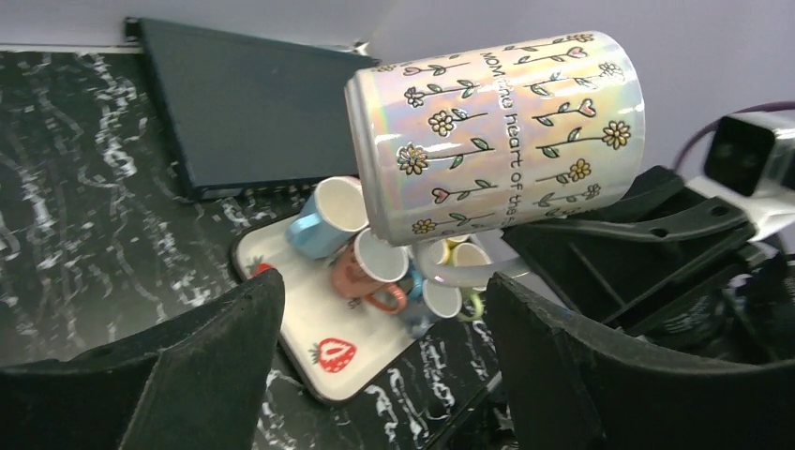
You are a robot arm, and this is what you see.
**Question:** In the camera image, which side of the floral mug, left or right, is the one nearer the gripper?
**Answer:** left

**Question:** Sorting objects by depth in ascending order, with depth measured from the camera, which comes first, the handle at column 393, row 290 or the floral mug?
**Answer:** the floral mug

